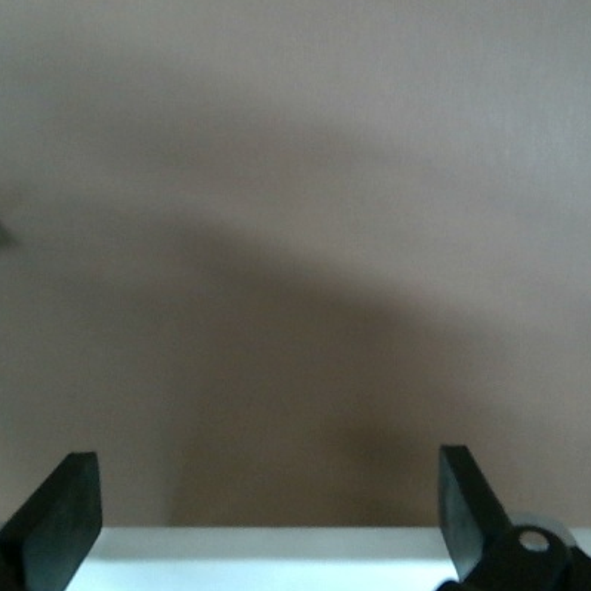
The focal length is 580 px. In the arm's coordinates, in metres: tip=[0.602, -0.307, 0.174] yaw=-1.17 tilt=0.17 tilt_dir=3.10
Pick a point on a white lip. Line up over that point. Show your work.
White lip: at (304, 557)
Going straight down, the gripper lands at: (312, 275)
Error right in the picture ≈ 0.010 m
Error up in the picture ≈ -0.020 m
Picture right, in the arm's axes = (cos(yaw), sin(yaw)) = (cos(-1.17), sin(-1.17)) = (0.390, -0.921)
Picture up, in the arm's axes = (-sin(yaw), cos(yaw)) = (0.921, 0.390)
Move = error right * picture right + error up * picture up = 0.010 * (0.390, -0.921) + (-0.020) * (0.921, 0.390) = (-0.015, -0.017) m
Goal = tip + move = (0.602, -0.307) + (-0.015, -0.017) = (0.587, -0.324) m
Length of the move = sqrt((-0.015)^2 + (-0.017)^2) = 0.023 m
Lined up already (within 0.02 m)? 0.023 >= 0.02, so no
